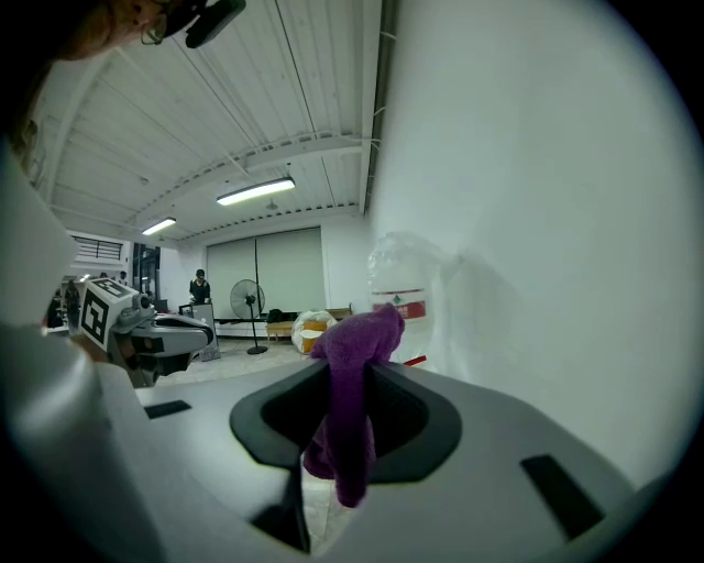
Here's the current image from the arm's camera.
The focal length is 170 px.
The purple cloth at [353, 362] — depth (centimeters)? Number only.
10.0
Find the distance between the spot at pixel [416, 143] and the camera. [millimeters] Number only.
746
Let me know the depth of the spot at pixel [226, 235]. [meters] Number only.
3.621
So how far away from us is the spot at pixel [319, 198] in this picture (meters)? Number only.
3.068
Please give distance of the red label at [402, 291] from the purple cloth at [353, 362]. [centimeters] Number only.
48.9
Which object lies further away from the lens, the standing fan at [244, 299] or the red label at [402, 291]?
standing fan
